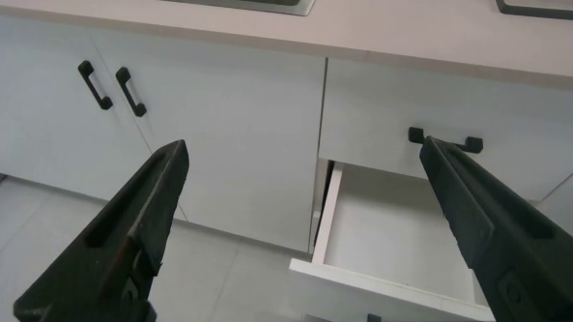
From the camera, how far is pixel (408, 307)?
Around 41.8 cm.
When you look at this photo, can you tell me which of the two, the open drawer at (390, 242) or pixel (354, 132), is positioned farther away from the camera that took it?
The farther one is the open drawer at (390, 242).
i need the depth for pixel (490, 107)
37.9 cm.
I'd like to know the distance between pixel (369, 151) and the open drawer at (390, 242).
It's about 23.2 cm.
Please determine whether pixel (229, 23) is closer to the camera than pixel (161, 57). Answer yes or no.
Yes.
